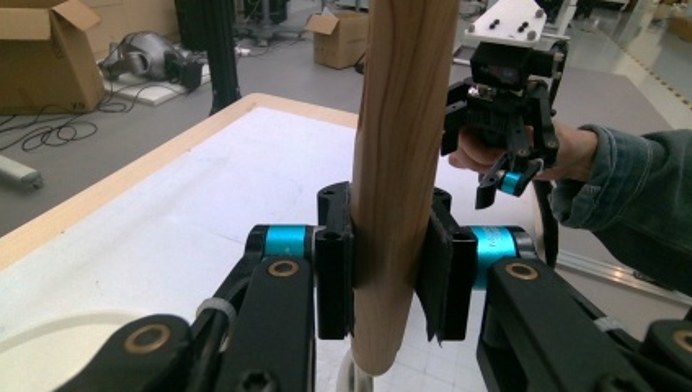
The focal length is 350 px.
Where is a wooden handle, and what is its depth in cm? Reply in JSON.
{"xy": [412, 23], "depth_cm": 6.4}
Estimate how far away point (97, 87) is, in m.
2.02
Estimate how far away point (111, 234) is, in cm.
38.7
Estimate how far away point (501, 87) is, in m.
0.28
